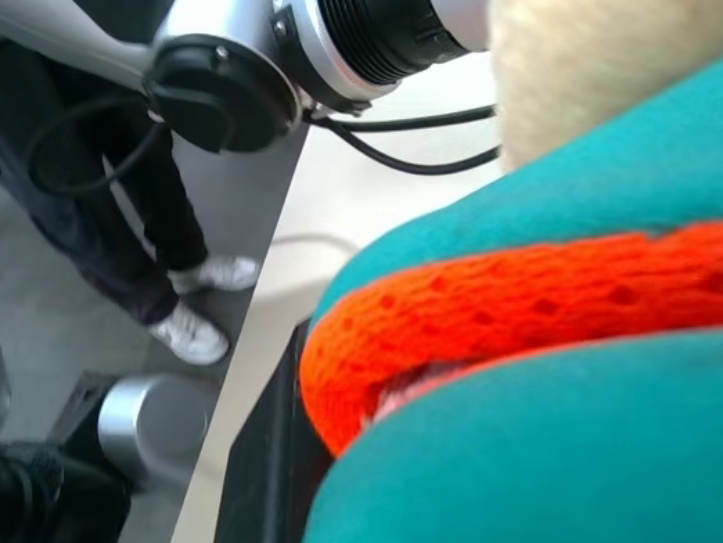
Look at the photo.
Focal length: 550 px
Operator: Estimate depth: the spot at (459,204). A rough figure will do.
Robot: Roughly 6 cm.
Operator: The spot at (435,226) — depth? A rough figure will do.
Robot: Roughly 6 cm.
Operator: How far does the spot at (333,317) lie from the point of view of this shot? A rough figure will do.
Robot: Roughly 6 cm.
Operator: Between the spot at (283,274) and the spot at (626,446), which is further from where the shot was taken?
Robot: The spot at (283,274).
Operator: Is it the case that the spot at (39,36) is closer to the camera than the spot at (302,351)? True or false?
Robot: False.
